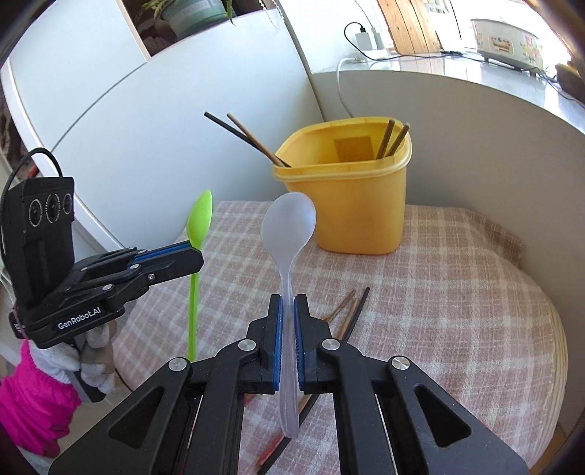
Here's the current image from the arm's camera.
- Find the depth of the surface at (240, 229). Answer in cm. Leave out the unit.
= 40.9
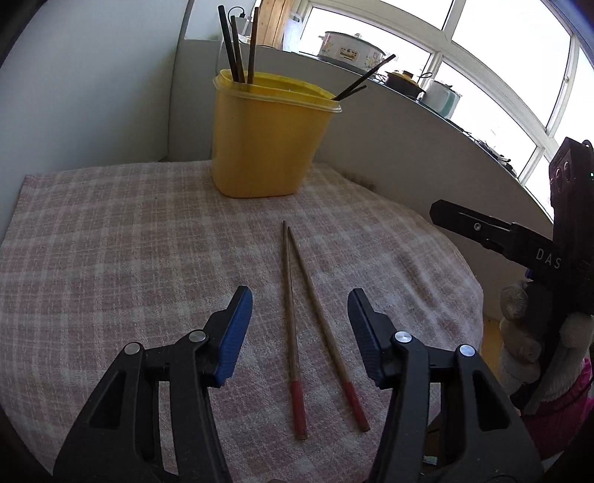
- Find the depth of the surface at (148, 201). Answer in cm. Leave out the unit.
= 22.5
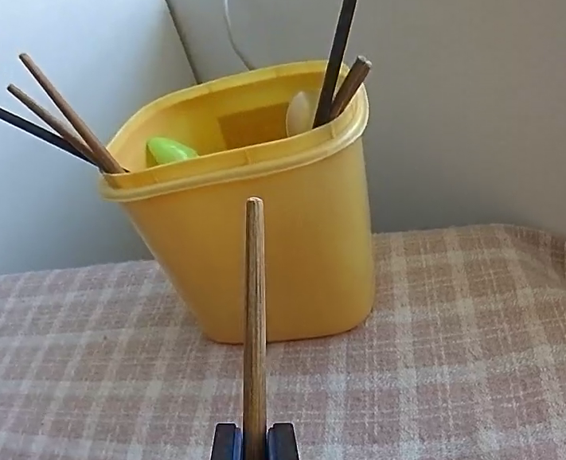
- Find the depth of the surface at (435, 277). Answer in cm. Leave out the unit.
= 31.9
